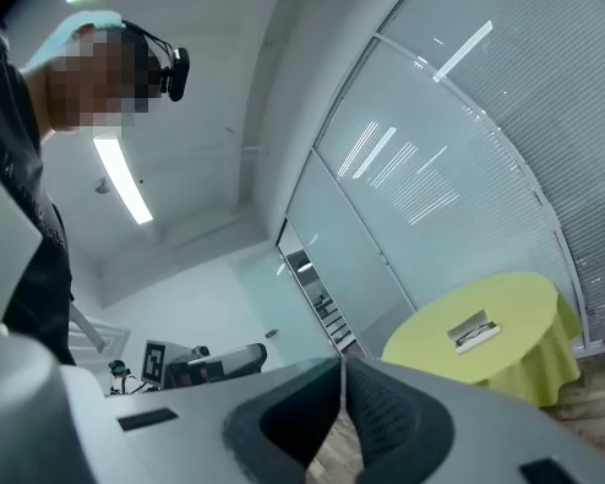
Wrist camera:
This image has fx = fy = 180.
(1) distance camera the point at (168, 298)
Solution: approximately 2.45 meters
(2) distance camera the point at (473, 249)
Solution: approximately 0.76 meters
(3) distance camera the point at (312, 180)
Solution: approximately 1.86 meters
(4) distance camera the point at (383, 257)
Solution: approximately 1.35 meters
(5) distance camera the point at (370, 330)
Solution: approximately 1.73 meters
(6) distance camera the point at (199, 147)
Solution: approximately 2.31 meters
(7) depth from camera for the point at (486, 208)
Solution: approximately 0.66 meters
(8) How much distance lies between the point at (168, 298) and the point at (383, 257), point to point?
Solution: approximately 2.94 meters
